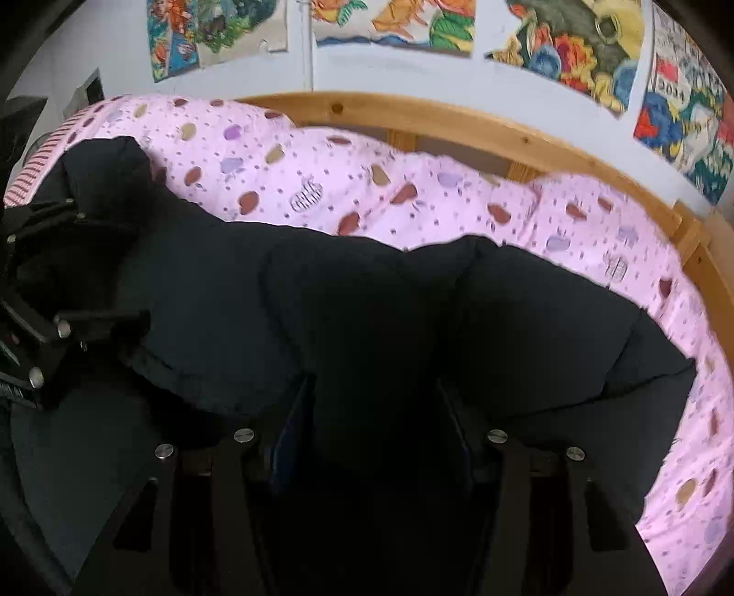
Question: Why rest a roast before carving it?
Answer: Resting helps the meat keep its juices when it is cut.

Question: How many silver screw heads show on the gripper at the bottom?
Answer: There are four silver screw heads.

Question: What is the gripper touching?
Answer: Black fabric

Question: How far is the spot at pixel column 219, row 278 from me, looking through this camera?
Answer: about 114 mm

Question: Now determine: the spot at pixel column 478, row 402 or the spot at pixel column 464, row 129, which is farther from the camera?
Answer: the spot at pixel column 464, row 129

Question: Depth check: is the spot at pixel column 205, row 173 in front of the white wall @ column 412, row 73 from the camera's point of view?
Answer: yes

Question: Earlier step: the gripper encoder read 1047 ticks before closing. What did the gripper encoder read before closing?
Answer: 1047 ticks

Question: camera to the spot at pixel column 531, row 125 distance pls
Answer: about 307 mm

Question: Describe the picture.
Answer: Black robot grippers are at a heap of dark fabric on a pink patterned sheet, with a curved wooden rail and colourful pictures on a white wall behind.

